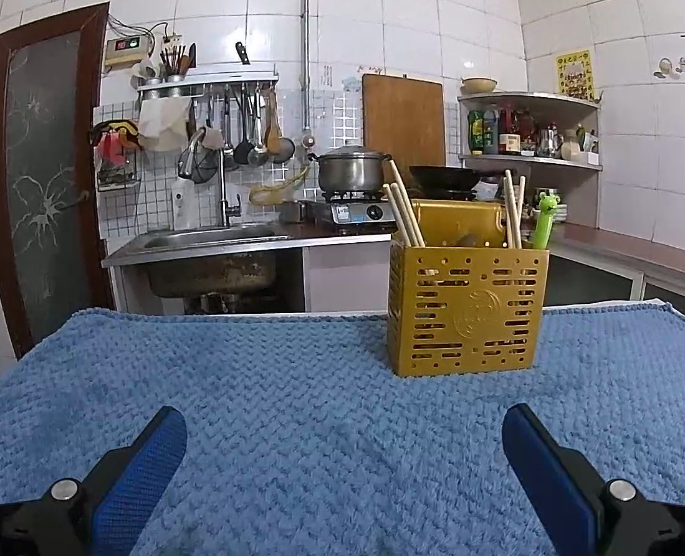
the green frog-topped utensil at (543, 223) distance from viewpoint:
339mm
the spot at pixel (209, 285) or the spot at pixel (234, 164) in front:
The spot at pixel (209, 285)
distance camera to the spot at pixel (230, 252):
1075mm
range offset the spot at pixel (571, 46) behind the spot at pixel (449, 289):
1188mm
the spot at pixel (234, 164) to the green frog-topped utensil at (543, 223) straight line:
1361mm
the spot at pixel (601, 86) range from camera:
1431mm
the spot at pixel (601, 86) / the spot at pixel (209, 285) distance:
1999mm
